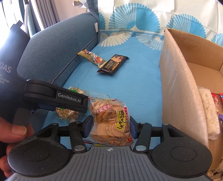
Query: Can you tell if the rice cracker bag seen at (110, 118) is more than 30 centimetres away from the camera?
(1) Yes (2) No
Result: 2
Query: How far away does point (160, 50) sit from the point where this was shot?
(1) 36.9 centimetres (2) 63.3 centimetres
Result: 1
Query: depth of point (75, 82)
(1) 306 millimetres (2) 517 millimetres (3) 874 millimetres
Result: 1
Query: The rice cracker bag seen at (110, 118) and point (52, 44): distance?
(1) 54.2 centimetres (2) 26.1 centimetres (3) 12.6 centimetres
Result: 2
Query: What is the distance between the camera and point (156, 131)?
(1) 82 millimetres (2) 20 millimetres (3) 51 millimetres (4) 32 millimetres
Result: 1
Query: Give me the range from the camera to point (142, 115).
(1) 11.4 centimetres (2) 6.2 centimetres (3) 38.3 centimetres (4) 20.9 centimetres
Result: 4
